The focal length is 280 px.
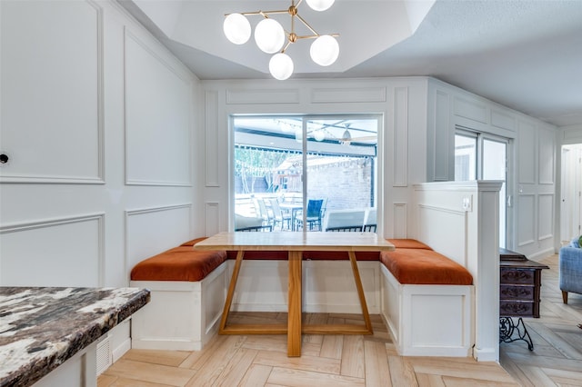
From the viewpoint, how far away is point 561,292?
3070mm

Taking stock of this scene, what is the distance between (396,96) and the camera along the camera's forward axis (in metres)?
2.94

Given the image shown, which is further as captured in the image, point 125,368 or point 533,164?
point 533,164

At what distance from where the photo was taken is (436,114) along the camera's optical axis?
9.93ft

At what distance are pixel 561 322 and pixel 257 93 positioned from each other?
11.9 feet

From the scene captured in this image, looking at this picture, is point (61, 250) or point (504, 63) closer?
point (61, 250)

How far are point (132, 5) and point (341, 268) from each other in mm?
2634

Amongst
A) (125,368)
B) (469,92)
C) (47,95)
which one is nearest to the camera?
(47,95)

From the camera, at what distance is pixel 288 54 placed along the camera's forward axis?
2.74m

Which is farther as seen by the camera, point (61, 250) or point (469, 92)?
point (469, 92)

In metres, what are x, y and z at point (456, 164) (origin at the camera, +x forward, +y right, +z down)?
(3.43, 2.05, -0.36)

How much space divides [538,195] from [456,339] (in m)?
4.07

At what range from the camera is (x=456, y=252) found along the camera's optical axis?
208 cm

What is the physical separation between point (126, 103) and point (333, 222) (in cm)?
225

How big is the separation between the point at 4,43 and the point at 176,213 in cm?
165

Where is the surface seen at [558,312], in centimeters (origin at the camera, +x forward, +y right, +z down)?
(266, 258, 115)

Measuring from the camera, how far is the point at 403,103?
2.93m

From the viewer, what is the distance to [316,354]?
6.44 ft

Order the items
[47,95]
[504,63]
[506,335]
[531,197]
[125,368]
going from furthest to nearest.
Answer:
[531,197]
[504,63]
[506,335]
[125,368]
[47,95]

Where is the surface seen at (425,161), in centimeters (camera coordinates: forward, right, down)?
(293, 142, -34)

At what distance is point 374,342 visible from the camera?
2.12 m

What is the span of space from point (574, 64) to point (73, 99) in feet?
13.5

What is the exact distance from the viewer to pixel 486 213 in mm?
1839
